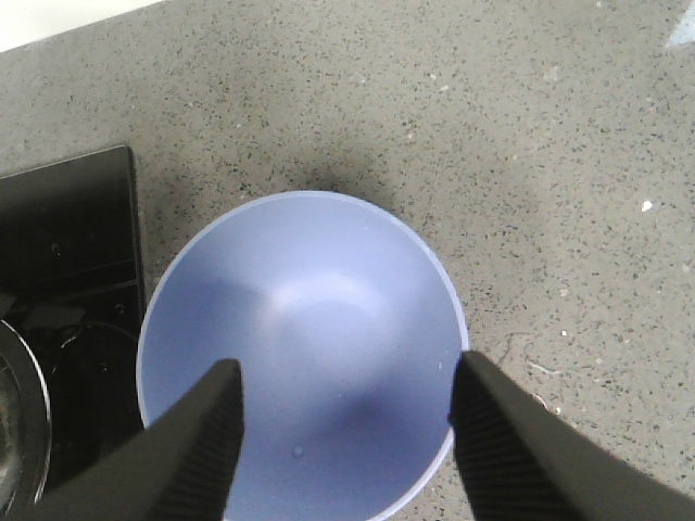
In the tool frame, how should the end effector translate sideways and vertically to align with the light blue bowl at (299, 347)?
left: 0.028 m and down: 0.089 m
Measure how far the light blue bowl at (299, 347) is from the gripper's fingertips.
about 0.191 m
